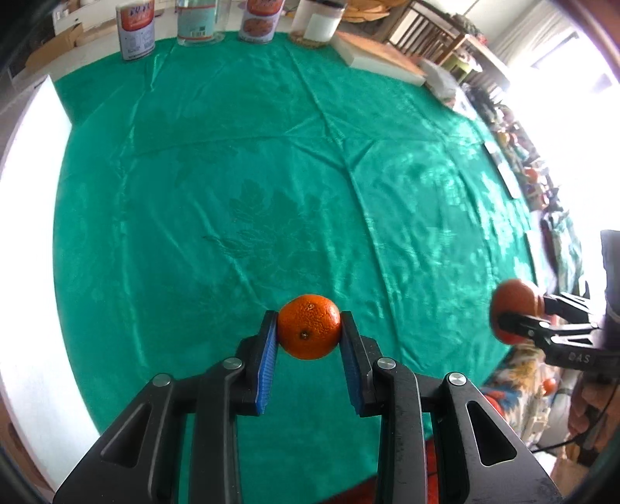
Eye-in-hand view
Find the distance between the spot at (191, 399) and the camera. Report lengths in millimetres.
63
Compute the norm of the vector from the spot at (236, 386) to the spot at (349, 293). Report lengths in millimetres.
163
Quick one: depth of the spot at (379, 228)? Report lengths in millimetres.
250
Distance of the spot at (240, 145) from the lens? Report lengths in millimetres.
225
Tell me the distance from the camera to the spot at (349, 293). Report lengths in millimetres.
220
